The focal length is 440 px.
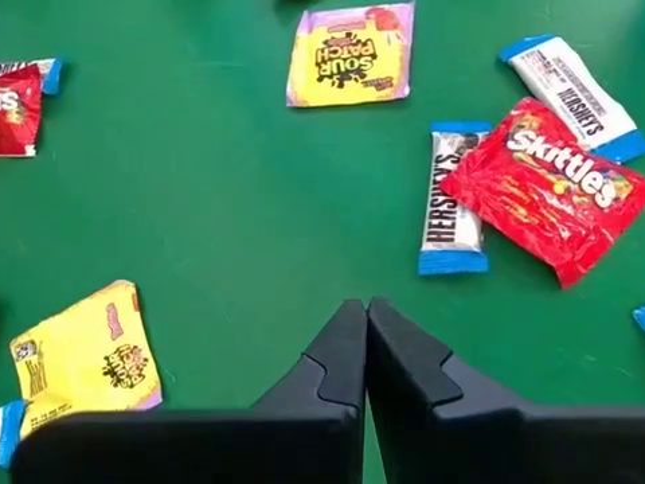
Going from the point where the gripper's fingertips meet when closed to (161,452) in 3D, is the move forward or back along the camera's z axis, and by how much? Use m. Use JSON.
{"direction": "back", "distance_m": 0.075}

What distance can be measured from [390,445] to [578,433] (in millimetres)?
50

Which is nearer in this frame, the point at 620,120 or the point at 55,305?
the point at 620,120

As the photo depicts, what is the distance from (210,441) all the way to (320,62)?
0.925 feet

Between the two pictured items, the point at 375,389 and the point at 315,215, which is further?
the point at 315,215

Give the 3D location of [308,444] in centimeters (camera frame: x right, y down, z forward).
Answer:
(-0.1, 1.6, 3.4)

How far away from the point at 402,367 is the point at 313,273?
170 mm

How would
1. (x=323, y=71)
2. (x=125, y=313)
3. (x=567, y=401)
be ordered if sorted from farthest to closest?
(x=323, y=71), (x=125, y=313), (x=567, y=401)

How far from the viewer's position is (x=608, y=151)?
221 millimetres

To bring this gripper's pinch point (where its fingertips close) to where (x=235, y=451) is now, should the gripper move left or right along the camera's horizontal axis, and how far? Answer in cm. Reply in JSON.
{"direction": "left", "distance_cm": 1.9}

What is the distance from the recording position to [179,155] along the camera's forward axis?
291mm

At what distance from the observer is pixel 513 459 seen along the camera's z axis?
0.126 ft

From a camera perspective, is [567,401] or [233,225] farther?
[233,225]

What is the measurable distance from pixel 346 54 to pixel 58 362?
25.3 cm

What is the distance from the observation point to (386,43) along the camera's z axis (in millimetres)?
278

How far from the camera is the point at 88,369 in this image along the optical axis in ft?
0.789

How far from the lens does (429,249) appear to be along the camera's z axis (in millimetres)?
223

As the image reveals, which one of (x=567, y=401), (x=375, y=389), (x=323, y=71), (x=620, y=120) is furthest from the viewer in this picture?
(x=323, y=71)

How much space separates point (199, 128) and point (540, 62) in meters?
0.215

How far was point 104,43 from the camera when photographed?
35.1 cm

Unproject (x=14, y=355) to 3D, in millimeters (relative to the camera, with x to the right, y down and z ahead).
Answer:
(-182, 67, 257)

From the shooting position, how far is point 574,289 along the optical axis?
0.676ft

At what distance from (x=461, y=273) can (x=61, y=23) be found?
39.1 centimetres

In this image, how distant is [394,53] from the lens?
0.901 ft

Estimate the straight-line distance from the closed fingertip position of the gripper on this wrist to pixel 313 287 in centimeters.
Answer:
12.8

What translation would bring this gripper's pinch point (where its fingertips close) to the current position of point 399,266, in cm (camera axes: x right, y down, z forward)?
(2.9, -0.5, 12.1)

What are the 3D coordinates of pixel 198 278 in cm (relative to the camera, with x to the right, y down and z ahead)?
(-7.2, 2.1, 25.4)
